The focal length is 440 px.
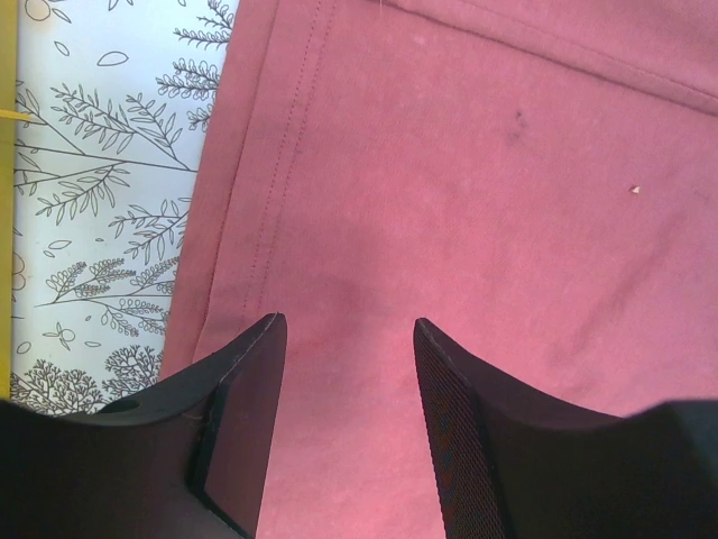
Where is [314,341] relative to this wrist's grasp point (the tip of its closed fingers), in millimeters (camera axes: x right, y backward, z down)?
(-14, -46, 12)

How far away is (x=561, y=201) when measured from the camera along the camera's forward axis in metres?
0.19

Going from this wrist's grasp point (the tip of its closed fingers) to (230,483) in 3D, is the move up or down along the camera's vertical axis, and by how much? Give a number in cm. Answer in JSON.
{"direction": "down", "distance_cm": 2.4}

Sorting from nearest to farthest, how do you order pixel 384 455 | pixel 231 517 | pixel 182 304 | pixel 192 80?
pixel 231 517 → pixel 192 80 → pixel 182 304 → pixel 384 455

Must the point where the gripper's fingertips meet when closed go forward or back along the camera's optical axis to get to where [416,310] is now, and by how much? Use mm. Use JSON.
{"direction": "forward", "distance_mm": 45}

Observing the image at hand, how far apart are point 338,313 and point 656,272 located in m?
0.14

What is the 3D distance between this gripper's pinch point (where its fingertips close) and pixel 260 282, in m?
0.05

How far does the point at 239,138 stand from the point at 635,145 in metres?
0.16

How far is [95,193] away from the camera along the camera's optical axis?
174mm

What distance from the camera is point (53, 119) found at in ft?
0.55

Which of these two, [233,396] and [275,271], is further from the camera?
[275,271]

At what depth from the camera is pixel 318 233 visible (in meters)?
0.18

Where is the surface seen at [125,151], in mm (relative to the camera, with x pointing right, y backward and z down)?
(-88, -171, -48)

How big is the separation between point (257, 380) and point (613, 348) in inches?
6.90

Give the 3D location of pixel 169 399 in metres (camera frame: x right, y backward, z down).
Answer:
(-0.032, -0.079, 0.023)

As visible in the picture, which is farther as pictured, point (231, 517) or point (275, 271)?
point (275, 271)

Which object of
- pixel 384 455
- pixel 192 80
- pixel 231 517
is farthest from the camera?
pixel 384 455

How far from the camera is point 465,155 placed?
180 mm

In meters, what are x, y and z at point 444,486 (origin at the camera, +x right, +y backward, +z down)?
(0.021, -0.098, 0.048)

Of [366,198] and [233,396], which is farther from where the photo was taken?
[366,198]

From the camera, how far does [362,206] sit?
18.2cm

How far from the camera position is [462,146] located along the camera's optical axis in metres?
0.18

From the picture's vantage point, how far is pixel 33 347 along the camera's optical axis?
7.39 inches

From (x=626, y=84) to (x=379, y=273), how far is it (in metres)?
0.13

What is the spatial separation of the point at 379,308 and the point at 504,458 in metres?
0.13

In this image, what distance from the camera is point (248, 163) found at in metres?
0.17

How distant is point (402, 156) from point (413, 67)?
34 mm
